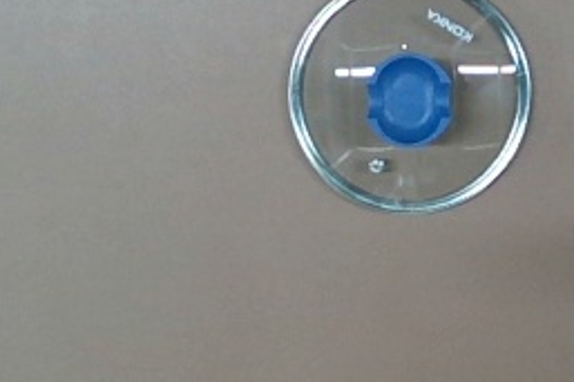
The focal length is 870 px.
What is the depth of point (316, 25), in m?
0.62
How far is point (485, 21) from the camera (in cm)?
61.4
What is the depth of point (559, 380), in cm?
65.8
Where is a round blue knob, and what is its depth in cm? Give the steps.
Position in the image: (412, 106)
Opposite edges: (410, 54), (410, 146)
Size in pixels = 146 − 54 = 92 px
True size ≈ 6.0 cm
Depth = focal length × true size / size in pixels = 870 × 6.0 / 92 = 56.7 cm
